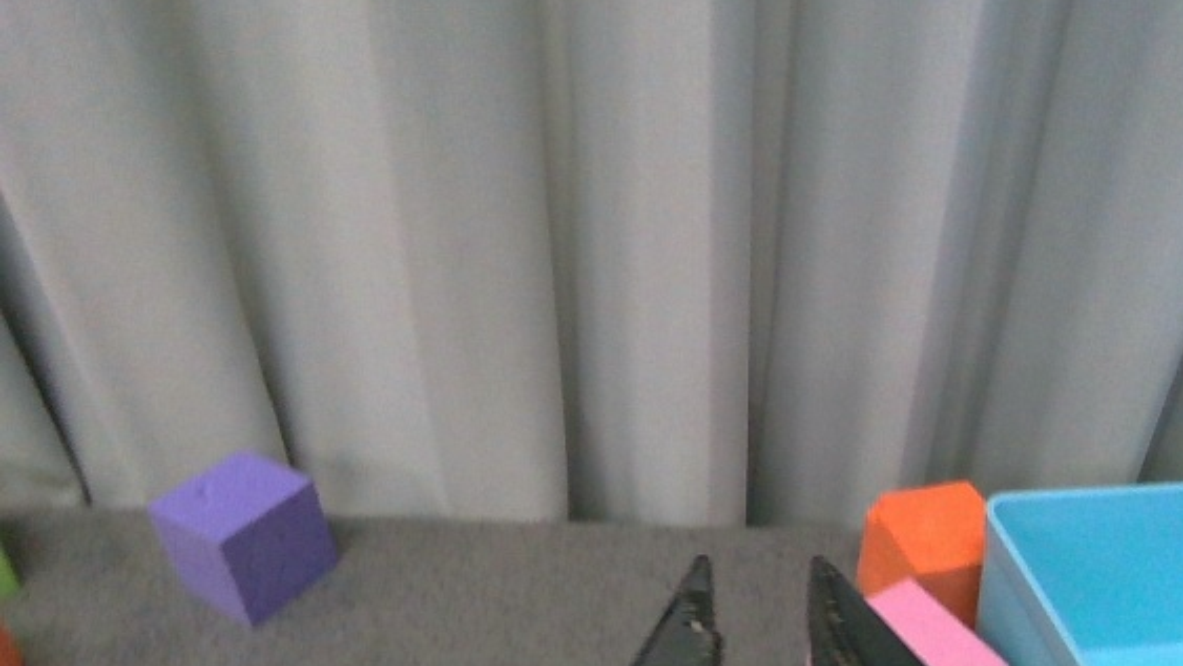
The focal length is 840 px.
**What's the depth to the purple cube near [244, 536]?**
43.9 cm.

**I'd like to know the width of the purple cube near [244, 536].**
8.9 cm.

